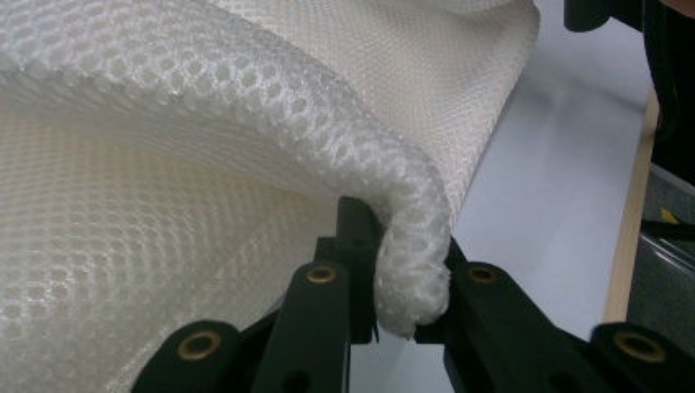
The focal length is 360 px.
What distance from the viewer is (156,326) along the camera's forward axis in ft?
0.329

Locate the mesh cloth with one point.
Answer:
(413, 271)

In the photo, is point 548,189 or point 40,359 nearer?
point 40,359

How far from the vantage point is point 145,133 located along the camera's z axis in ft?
0.343

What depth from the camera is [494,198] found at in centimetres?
19.7

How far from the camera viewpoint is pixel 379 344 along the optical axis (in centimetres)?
14.6

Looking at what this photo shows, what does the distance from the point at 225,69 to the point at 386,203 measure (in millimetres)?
50

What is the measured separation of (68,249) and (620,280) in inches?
9.55

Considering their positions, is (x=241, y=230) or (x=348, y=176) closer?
(x=348, y=176)

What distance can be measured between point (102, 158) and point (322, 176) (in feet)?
0.302

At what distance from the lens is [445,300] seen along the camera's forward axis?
71 mm

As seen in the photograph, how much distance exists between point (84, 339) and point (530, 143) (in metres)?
0.240

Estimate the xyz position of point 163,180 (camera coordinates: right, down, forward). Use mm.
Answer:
(-66, -6, 126)

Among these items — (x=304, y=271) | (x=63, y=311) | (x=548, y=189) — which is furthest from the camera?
(x=548, y=189)

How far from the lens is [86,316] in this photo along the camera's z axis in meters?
0.094

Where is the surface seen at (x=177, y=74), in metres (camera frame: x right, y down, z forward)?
(-0.040, -0.029, 0.084)

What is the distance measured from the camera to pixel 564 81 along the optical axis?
0.271 metres

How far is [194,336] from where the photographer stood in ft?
0.190
